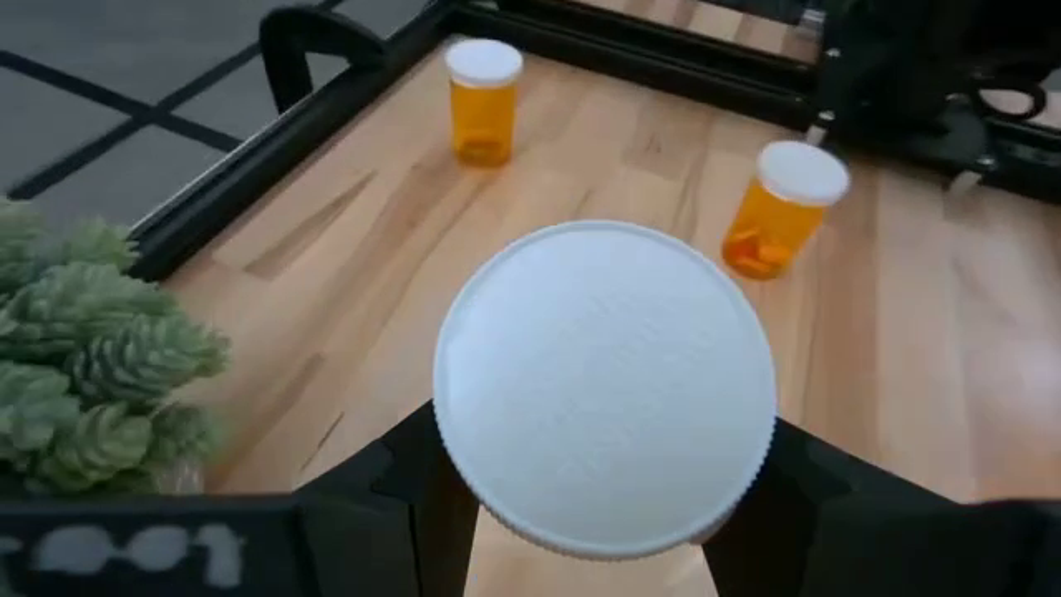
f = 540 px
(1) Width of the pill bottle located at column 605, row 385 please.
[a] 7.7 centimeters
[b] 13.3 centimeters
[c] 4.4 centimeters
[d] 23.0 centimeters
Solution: [c]
